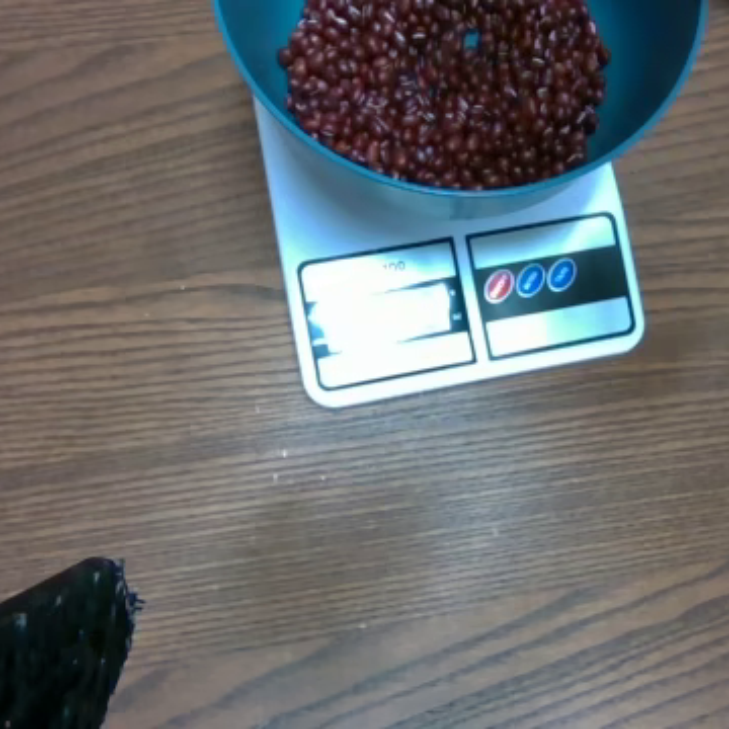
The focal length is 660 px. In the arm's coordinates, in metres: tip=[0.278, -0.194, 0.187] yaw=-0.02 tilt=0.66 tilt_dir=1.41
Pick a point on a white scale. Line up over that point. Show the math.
White scale: pixel (434, 302)
Going straight down, the gripper lands at: (399, 529)
Error right in the image ≈ 0.012 m
Error up in the image ≈ 0.096 m
Image right, in the arm's axes = (cos(yaw), sin(yaw)) = (cos(-0.02), sin(-0.02)) = (1.000, -0.020)
Image up, in the arm's axes = (-sin(yaw), cos(yaw)) = (0.020, 1.000)
Move = error right × image right + error up × image up = 0.012 × (1.000, -0.020) + 0.096 × (0.020, 1.000) = (0.014, 0.096) m
New position = tip + move = (0.278, -0.194) + (0.014, 0.096) = (0.292, -0.098) m
Distance to move = √(0.014² + 0.096²) = 0.097 m
Lined up already (within 0.02 m)? 0.097 ≥ 0.02, so no
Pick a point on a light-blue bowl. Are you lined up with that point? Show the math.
Light-blue bowl: pixel (649, 29)
Going straight down, the gripper lands at: (399, 529)
Error right in the image ≈ 0.088 m
Error up in the image ≈ 0.191 m
Image right, in the arm's axes = (cos(yaw), sin(yaw)) = (cos(-0.02), sin(-0.02)) = (1.000, -0.020)
Image up, in the arm's axes = (-sin(yaw), cos(yaw)) = (0.020, 1.000)
Move = error right × image right + error up × image up = 0.088 × (1.000, -0.020) + 0.191 × (0.020, 1.000) = (0.092, 0.189) m
New position = tip + move = (0.278, -0.194) + (0.092, 0.189) = (0.370, -0.005) m
Distance to move = √(0.092² + 0.189²) = 0.210 m
Lined up (within 0.02 m)? 0.210 ≥ 0.02, so no
